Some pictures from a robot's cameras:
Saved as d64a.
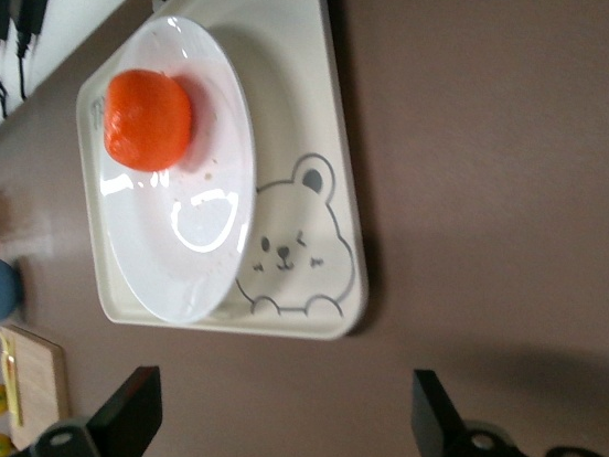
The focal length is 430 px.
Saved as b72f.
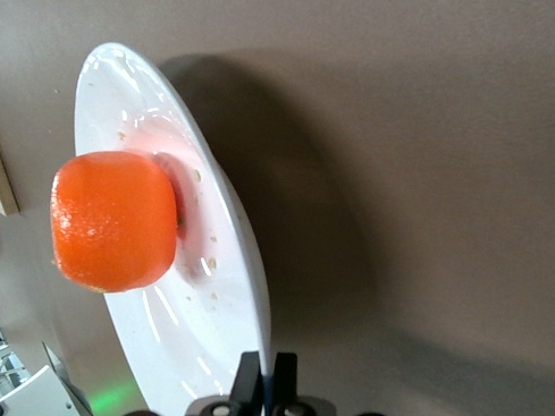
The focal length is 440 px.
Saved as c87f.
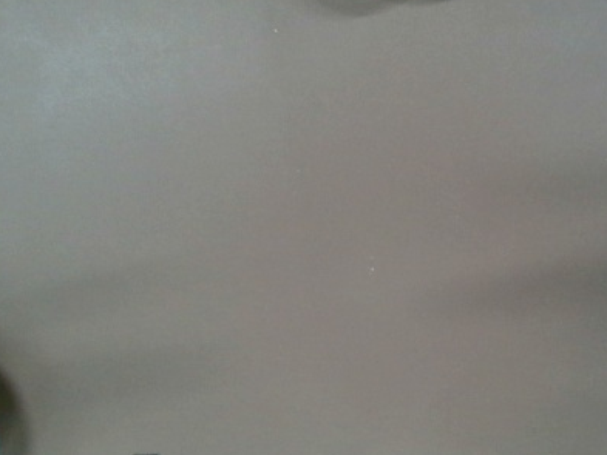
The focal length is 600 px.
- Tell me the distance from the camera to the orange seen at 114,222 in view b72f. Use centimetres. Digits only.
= 20.3
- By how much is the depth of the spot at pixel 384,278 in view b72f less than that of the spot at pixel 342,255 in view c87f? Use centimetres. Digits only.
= 36.0
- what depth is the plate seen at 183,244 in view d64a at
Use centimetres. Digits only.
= 36.7
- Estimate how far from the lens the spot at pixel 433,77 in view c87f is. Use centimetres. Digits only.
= 47.9
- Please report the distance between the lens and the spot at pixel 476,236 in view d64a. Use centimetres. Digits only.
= 19.4
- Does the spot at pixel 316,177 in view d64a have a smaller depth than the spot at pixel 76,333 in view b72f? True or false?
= True
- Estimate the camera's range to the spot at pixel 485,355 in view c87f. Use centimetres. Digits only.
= 52.5
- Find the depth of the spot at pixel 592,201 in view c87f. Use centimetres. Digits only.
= 48.3
